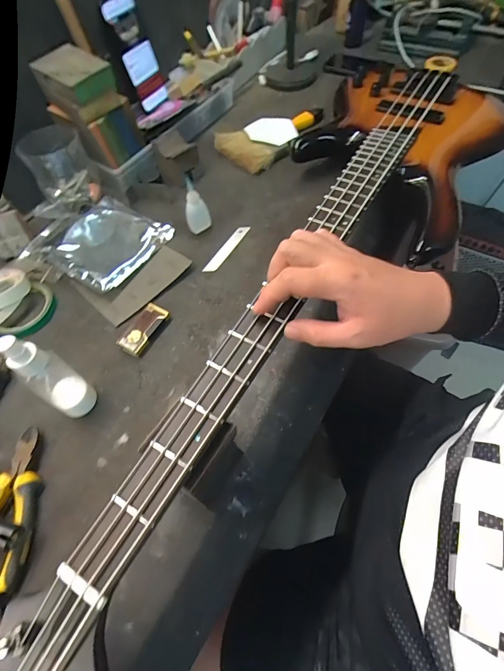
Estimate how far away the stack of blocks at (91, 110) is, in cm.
55.7
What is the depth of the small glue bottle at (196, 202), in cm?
52.1
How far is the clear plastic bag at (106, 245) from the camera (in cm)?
54.0
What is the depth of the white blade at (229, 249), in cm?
52.8
